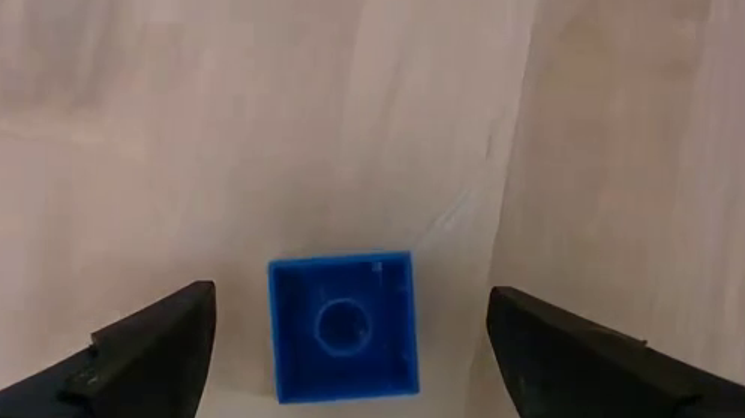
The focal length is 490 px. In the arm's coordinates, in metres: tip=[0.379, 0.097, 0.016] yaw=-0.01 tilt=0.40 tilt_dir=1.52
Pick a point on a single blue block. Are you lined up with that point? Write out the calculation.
Single blue block: at (342, 327)
Going straight down, the gripper lands at: (360, 309)
Gap right in the image ≈ -0.004 m
Gap up in the image ≈ -0.004 m
Image right, in the arm's axes = (cos(yaw), sin(yaw)) = (cos(-0.01), sin(-0.01)) = (1.000, -0.010)
Image up, in the arm's axes = (-sin(yaw), cos(yaw)) = (0.010, 1.000)
Move = gap right * image right + gap up * image up = -0.004 * (1.000, -0.010) + (-0.004) * (0.010, 1.000) = (-0.004, -0.004) m
New position = tip + move = (0.379, 0.097) + (-0.004, -0.004) = (0.375, 0.093) m
Distance to move = sqrt((-0.004)^2 + (-0.004)^2) = 0.006 m
Lined up (within 0.02 m)? 0.006 < 0.02, so yes
